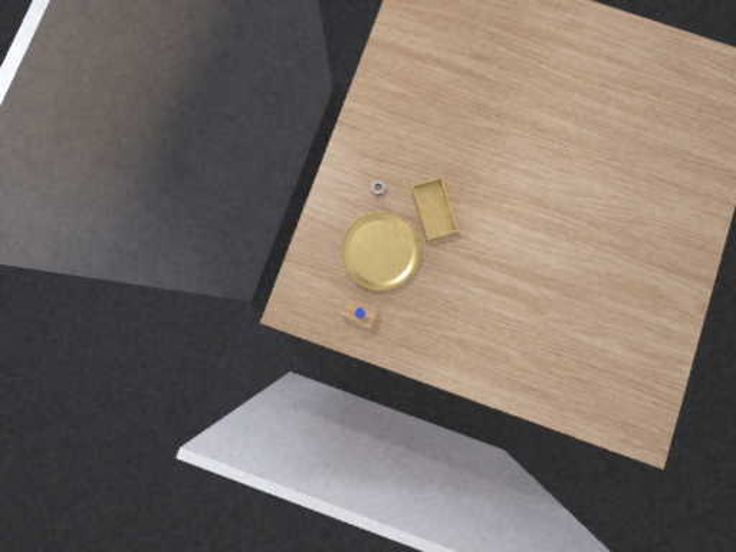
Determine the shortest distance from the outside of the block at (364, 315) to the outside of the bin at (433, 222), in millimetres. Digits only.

206

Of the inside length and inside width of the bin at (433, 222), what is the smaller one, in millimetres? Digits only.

69

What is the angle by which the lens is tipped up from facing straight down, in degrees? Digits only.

6

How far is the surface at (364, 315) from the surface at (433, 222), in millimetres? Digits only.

286

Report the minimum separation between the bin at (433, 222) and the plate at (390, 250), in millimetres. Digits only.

19

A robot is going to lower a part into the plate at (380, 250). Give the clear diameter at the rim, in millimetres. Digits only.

190

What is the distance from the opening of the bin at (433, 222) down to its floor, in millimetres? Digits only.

22

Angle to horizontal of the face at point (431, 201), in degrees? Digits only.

0

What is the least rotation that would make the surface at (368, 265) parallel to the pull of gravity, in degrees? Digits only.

90

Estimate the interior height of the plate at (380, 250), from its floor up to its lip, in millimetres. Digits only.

13

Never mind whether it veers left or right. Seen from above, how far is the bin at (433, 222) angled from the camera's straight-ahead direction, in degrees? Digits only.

17

